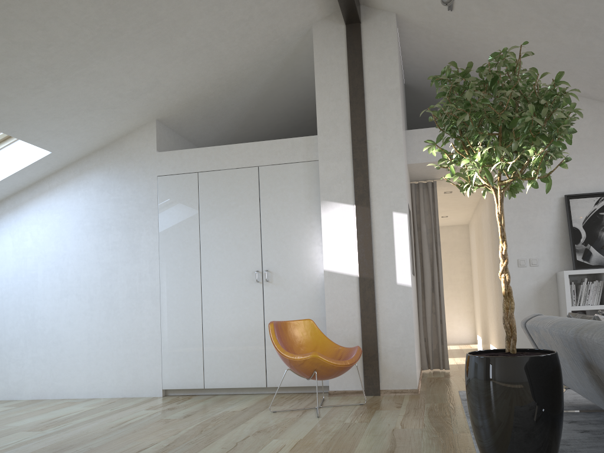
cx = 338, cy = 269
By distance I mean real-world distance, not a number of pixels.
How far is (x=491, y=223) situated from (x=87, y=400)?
16.3 ft

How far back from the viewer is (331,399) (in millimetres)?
4614

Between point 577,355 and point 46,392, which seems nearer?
point 577,355

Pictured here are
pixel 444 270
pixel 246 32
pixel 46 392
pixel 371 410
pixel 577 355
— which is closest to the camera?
pixel 577 355

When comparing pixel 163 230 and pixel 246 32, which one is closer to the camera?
pixel 246 32

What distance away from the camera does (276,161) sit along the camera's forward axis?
518cm

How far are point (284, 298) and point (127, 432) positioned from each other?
1907 mm

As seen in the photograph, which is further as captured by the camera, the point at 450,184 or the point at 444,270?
the point at 444,270

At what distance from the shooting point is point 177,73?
16.0ft

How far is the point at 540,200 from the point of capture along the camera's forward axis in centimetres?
534

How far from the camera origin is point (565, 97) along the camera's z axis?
2333 mm

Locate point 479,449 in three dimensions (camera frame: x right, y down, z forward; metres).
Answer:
(0.66, 0.84, 2.45)

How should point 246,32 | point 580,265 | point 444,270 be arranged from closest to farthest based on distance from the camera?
point 246,32 → point 580,265 → point 444,270

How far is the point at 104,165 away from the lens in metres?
5.51

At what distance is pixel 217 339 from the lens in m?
5.17

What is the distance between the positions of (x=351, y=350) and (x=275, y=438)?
4.12 feet

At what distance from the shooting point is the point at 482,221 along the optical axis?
763cm

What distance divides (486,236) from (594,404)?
3.68 meters

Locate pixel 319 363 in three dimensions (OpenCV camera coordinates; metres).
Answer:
(-0.14, 0.70, 3.93)

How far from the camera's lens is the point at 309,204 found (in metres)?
5.09

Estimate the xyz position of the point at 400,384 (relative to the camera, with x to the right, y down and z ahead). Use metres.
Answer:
(0.55, 1.02, 4.69)

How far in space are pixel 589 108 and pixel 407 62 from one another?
1.99 m

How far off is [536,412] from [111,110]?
15.0ft
